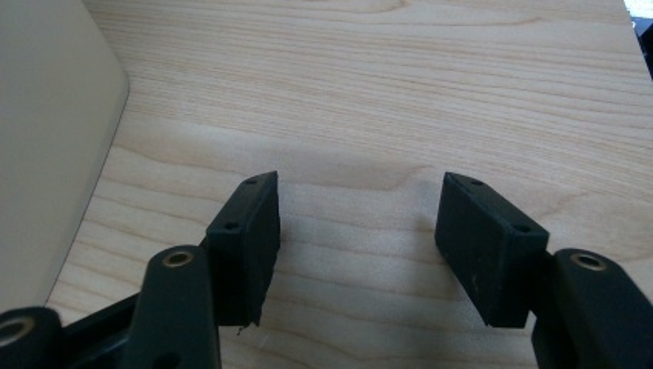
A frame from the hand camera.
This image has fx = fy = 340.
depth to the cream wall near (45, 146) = 0.097 meters.
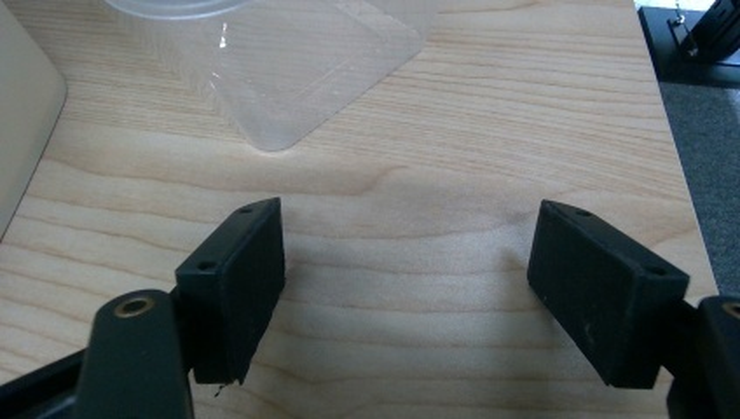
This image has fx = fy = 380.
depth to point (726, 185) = 0.840 meters.
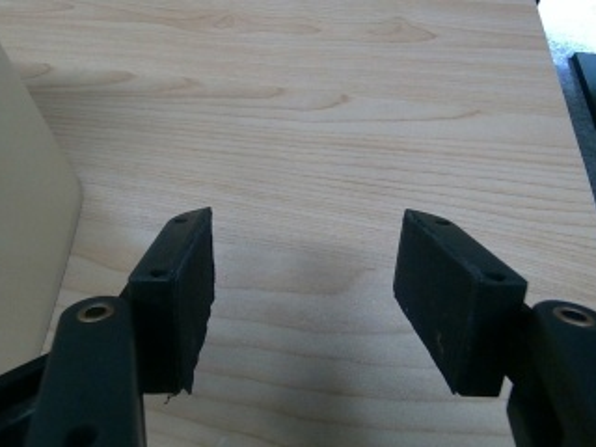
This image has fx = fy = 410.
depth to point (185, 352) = 0.072 meters.
